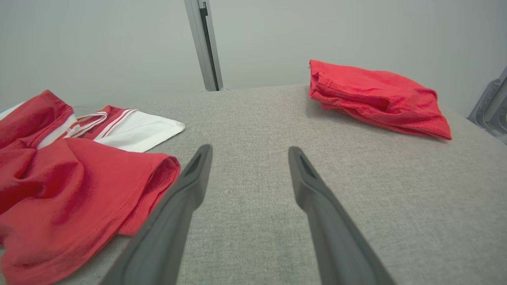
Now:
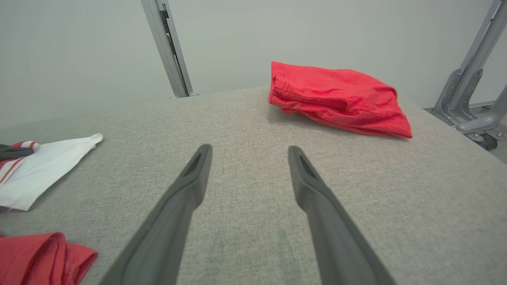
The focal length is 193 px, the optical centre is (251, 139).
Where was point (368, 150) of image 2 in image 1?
[407, 148]
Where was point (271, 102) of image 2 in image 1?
[312, 97]
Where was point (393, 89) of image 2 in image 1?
[434, 92]
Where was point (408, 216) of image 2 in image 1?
[448, 209]
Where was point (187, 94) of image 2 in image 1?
[217, 89]
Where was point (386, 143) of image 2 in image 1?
[425, 143]
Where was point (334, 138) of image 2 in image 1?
[373, 135]
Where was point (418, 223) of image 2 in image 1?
[457, 216]
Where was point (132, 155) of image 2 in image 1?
[182, 137]
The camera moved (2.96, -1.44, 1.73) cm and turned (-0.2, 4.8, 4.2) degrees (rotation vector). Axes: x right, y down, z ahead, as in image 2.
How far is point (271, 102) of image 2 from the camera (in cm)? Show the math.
In image 1: (312, 97)
Lens distortion: small
Corrected for the turn = (312, 97) rotated by (0.2, -4.8, -4.2) degrees = (292, 94)
Disparity in x = 292 − 271 = 21 px
Pixels from centre = 292 − 251 = 41 px
Depth = (focal length × move right − pixels from centre × move ahead) / disparity = (193 × 2.96 − 41 × 1.73) / 21 = (571.28 − 70.93) / 21 = 500.35 / 21 = 23.8 cm
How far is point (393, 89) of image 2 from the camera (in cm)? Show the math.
In image 1: (434, 92)
Lens distortion: too large to triangulate
Estimated depth ≈ 23.6 cm
